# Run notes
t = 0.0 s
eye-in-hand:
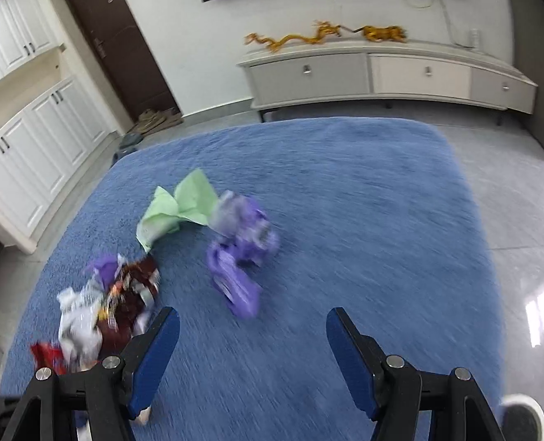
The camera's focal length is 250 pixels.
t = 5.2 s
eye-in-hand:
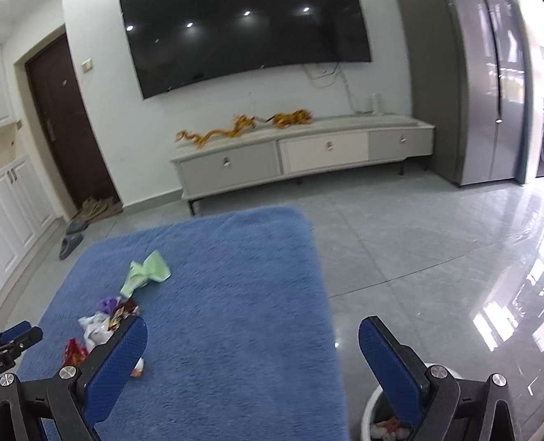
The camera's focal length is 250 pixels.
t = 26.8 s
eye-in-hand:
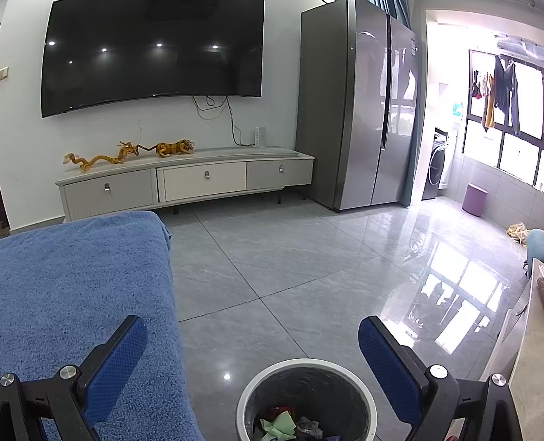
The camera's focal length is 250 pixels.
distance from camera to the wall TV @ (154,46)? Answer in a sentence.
Relative to the camera, the wall TV @ (154,46) sits at a depth of 49.5in.
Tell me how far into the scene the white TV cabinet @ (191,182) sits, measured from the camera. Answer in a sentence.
The depth at the white TV cabinet @ (191,182) is 61.9in.
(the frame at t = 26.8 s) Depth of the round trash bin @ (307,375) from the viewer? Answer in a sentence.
Relative to the camera, the round trash bin @ (307,375) sits at a depth of 17.5in.
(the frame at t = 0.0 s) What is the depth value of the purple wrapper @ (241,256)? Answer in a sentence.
Along the camera's viewing axis, the purple wrapper @ (241,256) is 7.3in out.
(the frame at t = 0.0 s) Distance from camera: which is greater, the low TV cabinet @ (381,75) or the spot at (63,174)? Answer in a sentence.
Of the low TV cabinet @ (381,75) and the spot at (63,174), the more remote from the camera is the spot at (63,174).
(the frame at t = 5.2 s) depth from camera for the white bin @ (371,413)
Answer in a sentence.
The distance between the camera and the white bin @ (371,413) comes out to 13.7in.
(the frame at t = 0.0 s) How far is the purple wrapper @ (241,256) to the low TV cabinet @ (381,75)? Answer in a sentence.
Going straight from the purple wrapper @ (241,256) to the low TV cabinet @ (381,75) covers 51.3in.
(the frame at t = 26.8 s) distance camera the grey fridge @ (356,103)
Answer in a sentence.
The camera sees the grey fridge @ (356,103) at a depth of 62.7in.
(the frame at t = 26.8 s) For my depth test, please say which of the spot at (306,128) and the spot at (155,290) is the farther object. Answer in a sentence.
Between the spot at (306,128) and the spot at (155,290), the one lying at greater depth is the spot at (306,128).
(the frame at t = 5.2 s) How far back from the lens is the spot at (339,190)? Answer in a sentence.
By my estimate, the spot at (339,190) is 64.0in from the camera.
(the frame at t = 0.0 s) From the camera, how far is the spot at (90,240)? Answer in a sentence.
By my estimate, the spot at (90,240) is 11.5in from the camera.
